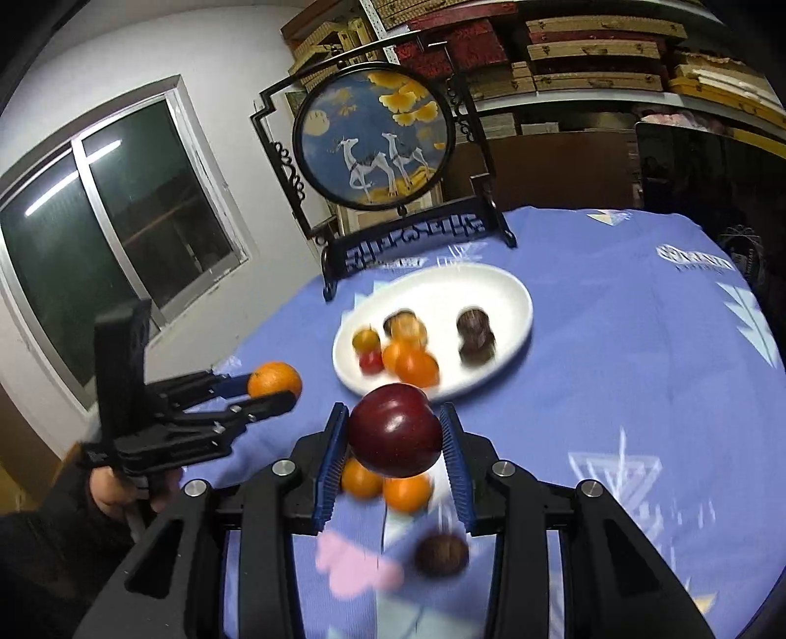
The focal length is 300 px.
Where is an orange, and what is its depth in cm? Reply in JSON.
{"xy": [274, 380], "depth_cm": 22.0}
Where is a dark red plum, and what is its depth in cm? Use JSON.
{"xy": [394, 430], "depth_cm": 10.6}
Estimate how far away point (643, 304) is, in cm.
28.9
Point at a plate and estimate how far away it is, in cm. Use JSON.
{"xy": [511, 295], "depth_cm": 36.7}
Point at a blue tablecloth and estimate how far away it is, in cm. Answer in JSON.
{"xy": [614, 393], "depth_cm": 23.1}
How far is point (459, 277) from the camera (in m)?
0.45
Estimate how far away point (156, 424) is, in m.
0.15
